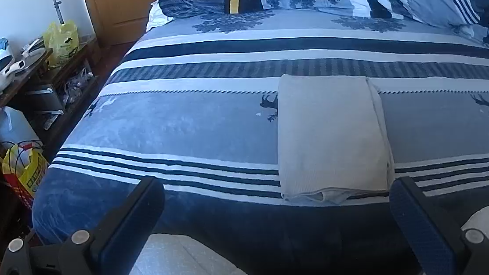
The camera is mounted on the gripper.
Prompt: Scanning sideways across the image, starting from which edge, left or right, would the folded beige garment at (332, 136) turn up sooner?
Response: right

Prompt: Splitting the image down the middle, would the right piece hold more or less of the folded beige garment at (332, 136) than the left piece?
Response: more

